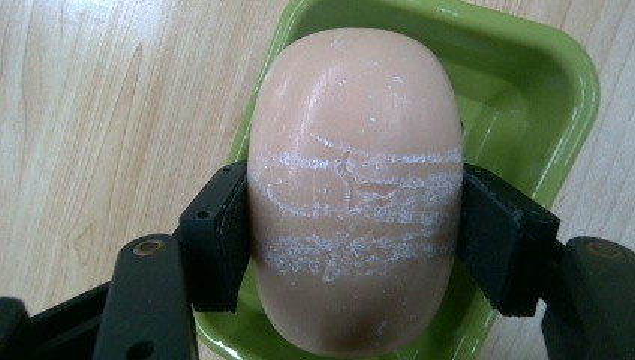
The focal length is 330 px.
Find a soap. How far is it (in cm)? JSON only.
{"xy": [354, 186], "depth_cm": 6.5}
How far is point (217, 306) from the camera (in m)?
0.07
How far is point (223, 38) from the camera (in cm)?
14.0
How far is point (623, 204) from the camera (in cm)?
11.1
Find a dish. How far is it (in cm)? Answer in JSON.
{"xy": [575, 90], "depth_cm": 8.1}
